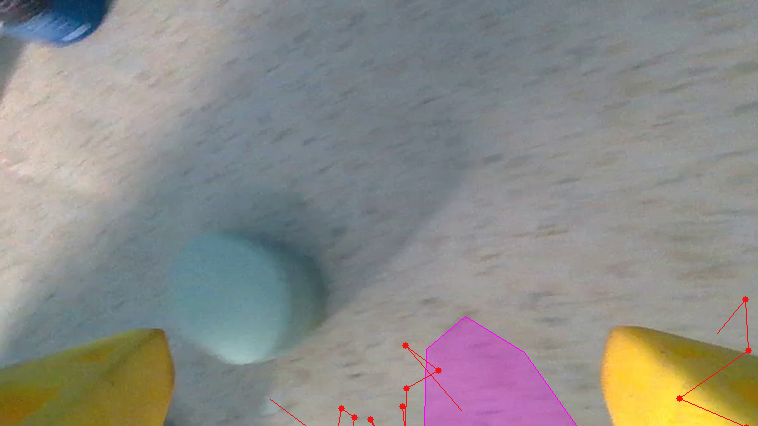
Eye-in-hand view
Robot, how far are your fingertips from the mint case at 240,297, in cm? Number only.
9.6

